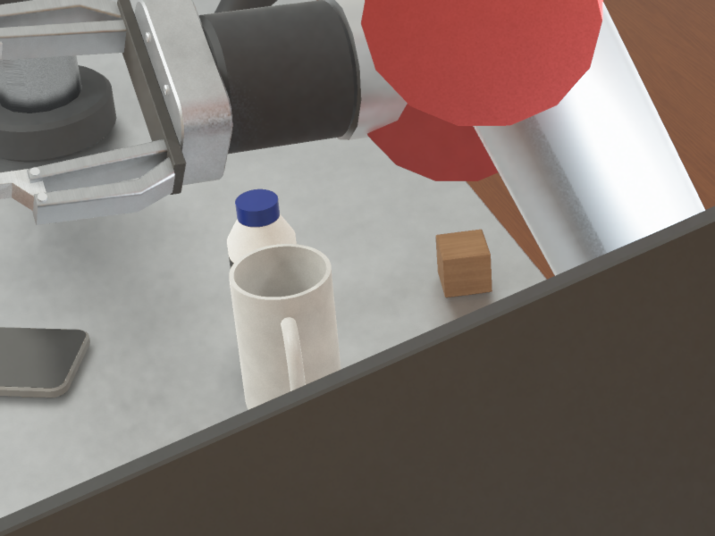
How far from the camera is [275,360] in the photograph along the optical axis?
1205 millimetres

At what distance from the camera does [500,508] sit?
0.69 metres

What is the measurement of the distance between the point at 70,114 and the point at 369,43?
32.69 inches

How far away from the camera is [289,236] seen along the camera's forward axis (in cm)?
129.1

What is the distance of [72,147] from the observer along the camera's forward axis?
1.56 meters

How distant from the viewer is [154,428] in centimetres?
124.2

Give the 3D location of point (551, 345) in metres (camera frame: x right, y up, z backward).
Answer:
(0.070, -0.028, -0.665)

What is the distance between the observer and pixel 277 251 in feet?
4.05

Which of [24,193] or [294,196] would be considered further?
[294,196]

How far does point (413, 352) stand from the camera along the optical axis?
62.9 centimetres

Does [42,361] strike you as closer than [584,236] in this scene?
No

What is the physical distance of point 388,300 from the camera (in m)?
1.35

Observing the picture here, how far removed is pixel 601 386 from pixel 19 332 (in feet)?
2.38

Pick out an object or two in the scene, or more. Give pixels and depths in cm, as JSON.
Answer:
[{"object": "cube", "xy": [464, 263], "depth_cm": 133.1}]

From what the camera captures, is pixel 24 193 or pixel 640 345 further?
pixel 24 193

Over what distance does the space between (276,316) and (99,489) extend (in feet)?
2.00

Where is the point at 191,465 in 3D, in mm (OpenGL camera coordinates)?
(-53, -63, -595)

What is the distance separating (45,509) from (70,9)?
41.7cm
